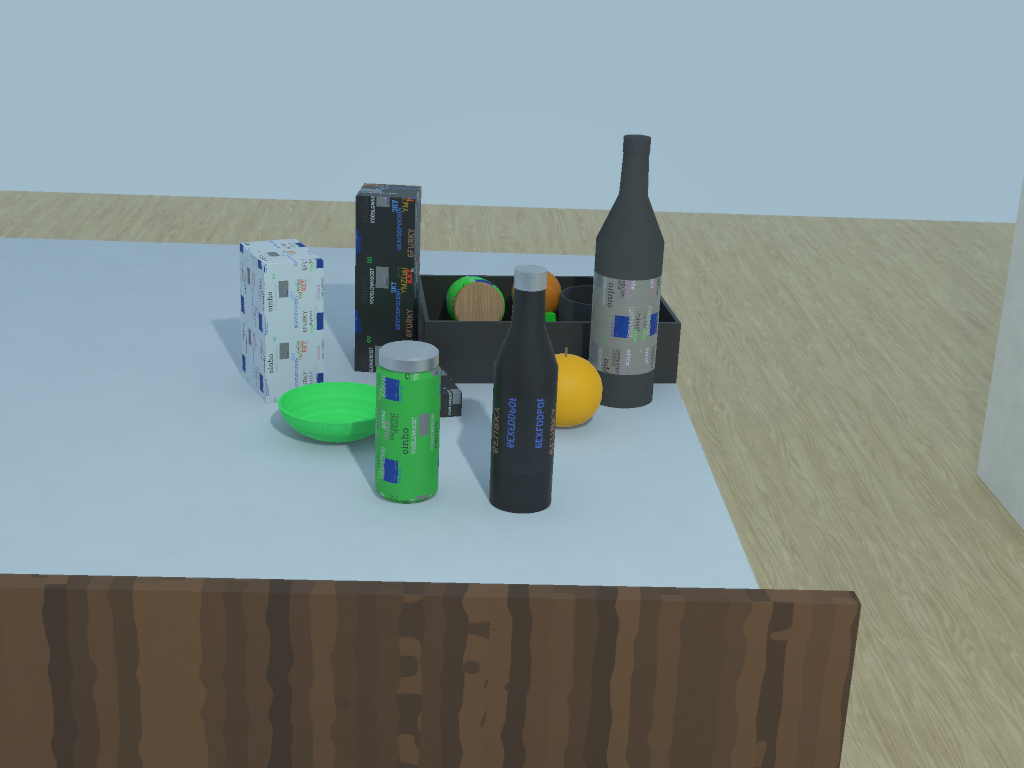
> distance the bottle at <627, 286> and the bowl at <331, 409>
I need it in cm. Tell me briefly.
approx 35 cm
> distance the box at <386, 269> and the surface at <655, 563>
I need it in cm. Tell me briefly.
approx 57 cm
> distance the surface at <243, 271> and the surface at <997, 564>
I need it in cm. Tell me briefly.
approx 207 cm
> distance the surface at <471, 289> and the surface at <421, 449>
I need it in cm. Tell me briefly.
approx 41 cm
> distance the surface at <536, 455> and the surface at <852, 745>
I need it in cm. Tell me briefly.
approx 136 cm
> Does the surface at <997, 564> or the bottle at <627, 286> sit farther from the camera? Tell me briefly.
That would be the surface at <997, 564>.
